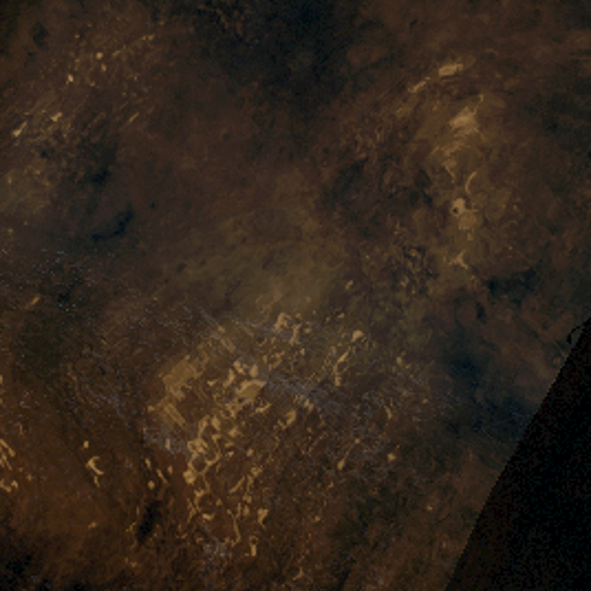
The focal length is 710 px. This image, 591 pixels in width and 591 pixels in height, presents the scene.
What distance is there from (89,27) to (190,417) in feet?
14.9

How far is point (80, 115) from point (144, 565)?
5316 mm

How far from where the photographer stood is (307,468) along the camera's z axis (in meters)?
5.55

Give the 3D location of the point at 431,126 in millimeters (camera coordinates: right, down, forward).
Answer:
(1417, -1807, 7696)

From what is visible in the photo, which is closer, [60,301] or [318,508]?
[318,508]

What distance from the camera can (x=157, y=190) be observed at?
306 inches

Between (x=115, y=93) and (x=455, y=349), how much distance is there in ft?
16.3

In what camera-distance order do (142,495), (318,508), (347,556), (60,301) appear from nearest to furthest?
(142,495) → (347,556) → (318,508) → (60,301)

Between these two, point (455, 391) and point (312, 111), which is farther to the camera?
point (455, 391)

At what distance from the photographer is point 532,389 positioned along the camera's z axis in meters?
8.99

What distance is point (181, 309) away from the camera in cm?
721

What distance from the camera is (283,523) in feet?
15.8

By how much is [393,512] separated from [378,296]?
11.6 ft

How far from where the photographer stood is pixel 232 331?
7378 millimetres

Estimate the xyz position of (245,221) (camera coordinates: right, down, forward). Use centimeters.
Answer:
(-56, -83, 785)

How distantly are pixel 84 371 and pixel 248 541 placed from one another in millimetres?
1733

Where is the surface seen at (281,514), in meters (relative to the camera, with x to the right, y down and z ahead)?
(-0.12, 1.43, 4.88)

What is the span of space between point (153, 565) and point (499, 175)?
5.52m

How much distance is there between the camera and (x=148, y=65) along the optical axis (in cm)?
748

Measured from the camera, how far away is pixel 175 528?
4.32m

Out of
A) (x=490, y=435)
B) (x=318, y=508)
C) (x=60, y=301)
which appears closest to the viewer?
(x=318, y=508)

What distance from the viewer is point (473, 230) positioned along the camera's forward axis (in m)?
8.13

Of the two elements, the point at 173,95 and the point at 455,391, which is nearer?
the point at 173,95
